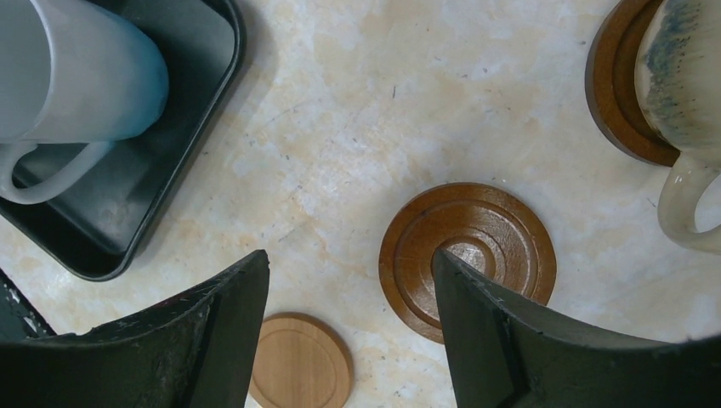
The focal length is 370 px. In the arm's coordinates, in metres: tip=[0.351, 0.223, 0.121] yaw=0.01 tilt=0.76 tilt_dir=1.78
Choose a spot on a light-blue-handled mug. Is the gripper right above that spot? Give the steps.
Light-blue-handled mug: pixel (83, 71)
Where the gripper would land: (381, 217)
Error right in the image ~ -0.148 m
Error up in the image ~ 0.084 m
Image right, in the arm's axes = (cos(yaw), sin(yaw)) = (cos(0.01), sin(0.01)) = (1.000, 0.010)
Image up, in the arm's axes = (-sin(yaw), cos(yaw)) = (-0.010, 1.000)
Move = error right * image right + error up * image up = -0.148 * (1.000, 0.010) + 0.084 * (-0.010, 1.000) = (-0.149, 0.083) m
New position = tip + move = (0.351, 0.223) + (-0.149, 0.083) = (0.202, 0.306) m
Length of the move = sqrt((-0.149)**2 + 0.083**2) = 0.171 m
Lined up (within 0.02 m)? 0.171 >= 0.02, so no
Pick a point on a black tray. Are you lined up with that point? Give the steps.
Black tray: pixel (91, 225)
Where the gripper would land: (381, 217)
Error right in the image ~ -0.240 m
Error up in the image ~ -0.016 m
Image right, in the arm's axes = (cos(yaw), sin(yaw)) = (cos(0.01), sin(0.01)) = (1.000, 0.010)
Image up, in the arm's axes = (-sin(yaw), cos(yaw)) = (-0.010, 1.000)
Move = error right * image right + error up * image up = -0.240 * (1.000, 0.010) + (-0.016) * (-0.010, 1.000) = (-0.240, -0.018) m
New position = tip + move = (0.351, 0.223) + (-0.240, -0.018) = (0.111, 0.205) m
Length of the move = sqrt((-0.240)**2 + (-0.018)**2) = 0.241 m
Lined up (within 0.02 m)? 0.241 >= 0.02, so no
